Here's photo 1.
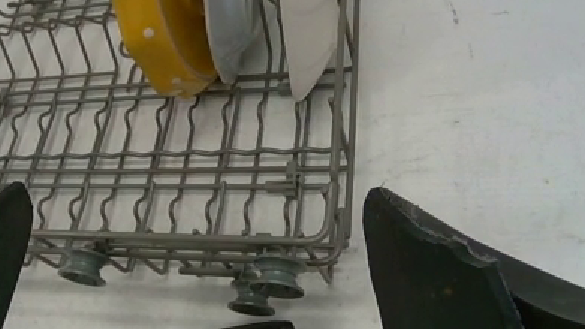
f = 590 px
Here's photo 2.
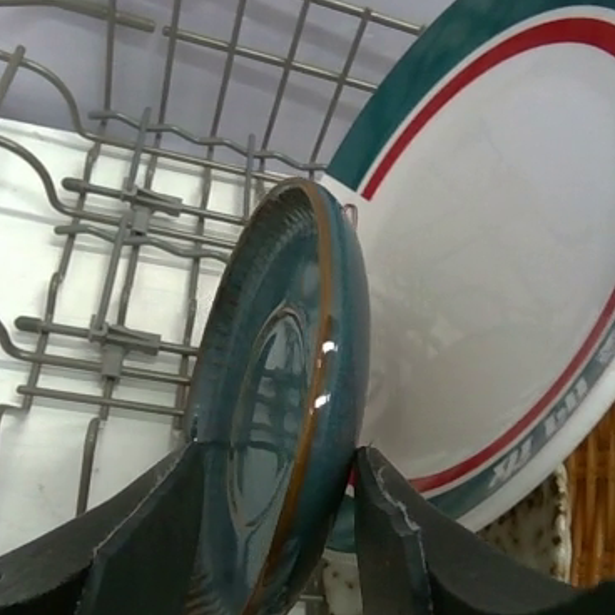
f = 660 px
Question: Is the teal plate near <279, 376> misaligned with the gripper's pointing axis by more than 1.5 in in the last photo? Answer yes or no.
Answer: no

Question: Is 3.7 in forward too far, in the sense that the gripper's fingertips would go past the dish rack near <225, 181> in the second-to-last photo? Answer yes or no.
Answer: no

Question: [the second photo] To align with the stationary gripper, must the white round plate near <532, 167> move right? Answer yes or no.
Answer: no

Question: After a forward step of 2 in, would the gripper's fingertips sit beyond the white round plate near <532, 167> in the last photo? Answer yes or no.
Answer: no

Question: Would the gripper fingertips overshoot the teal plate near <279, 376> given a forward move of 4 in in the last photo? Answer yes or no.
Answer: yes

